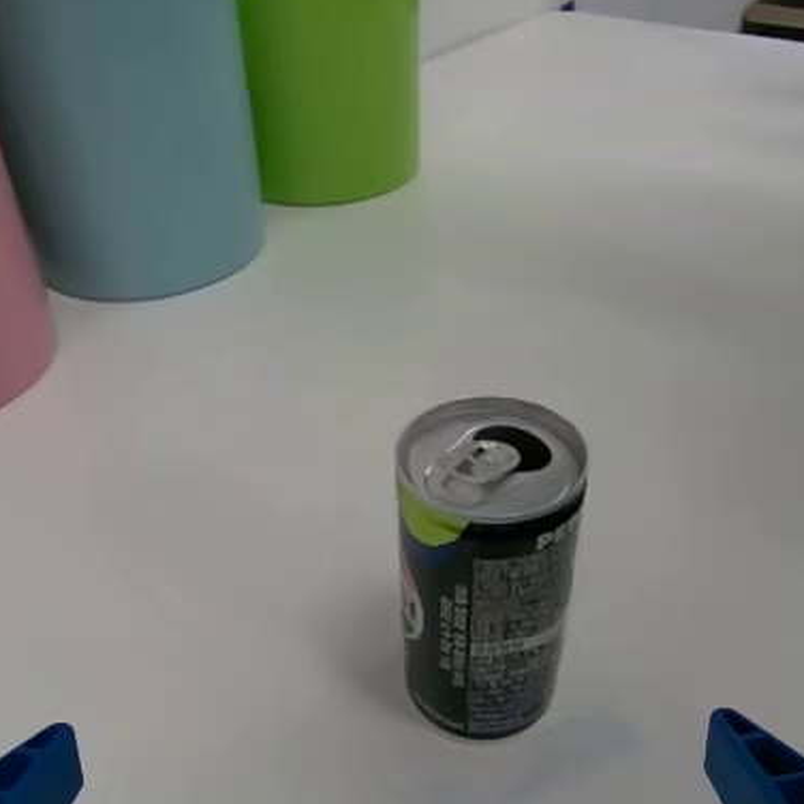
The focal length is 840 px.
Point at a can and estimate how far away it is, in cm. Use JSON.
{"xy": [492, 565], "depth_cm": 22.2}
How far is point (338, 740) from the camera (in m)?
0.280
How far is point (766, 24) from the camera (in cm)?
143.9
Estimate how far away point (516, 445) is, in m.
0.233
